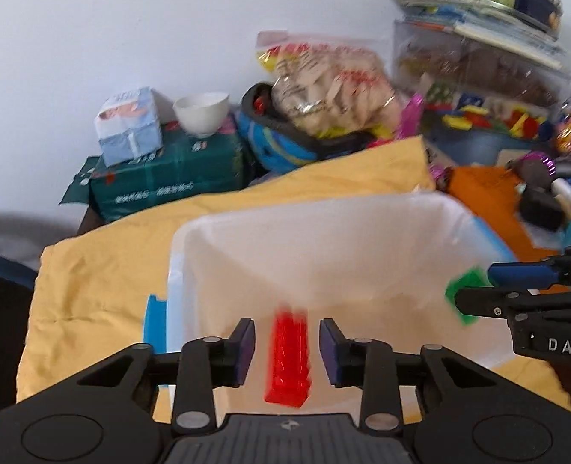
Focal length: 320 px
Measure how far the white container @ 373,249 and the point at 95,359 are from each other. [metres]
0.318m
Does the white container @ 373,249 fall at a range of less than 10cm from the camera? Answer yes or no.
no
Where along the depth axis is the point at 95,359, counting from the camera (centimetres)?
27.8cm
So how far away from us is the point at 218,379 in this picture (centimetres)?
9.4cm
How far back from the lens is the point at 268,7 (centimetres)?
50.1cm
